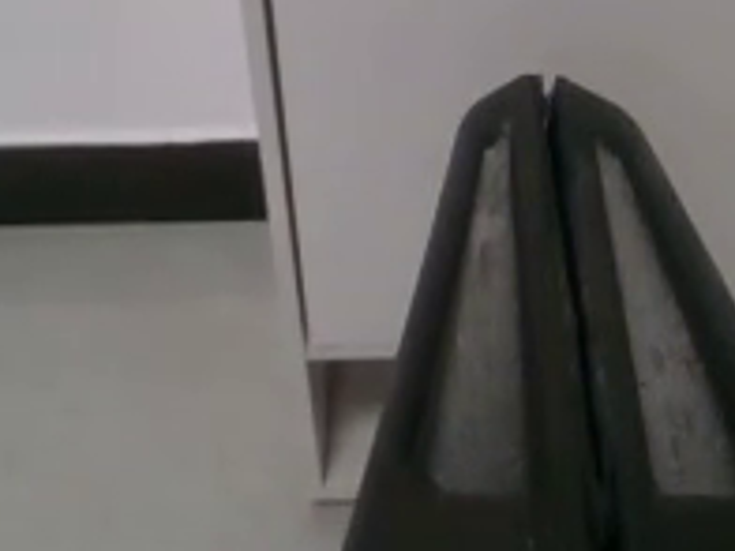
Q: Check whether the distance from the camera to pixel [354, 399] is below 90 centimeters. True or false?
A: True
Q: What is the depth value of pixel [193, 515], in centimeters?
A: About 66.9 centimeters.
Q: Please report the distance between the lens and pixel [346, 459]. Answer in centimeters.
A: The camera is 66.9 centimeters from pixel [346, 459].
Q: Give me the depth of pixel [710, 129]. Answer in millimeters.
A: The camera is 487 millimeters from pixel [710, 129].
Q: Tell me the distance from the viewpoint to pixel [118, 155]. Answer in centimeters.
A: That's 78.1 centimeters.
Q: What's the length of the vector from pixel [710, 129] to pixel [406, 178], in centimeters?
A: About 12.5 centimeters, straight-line.
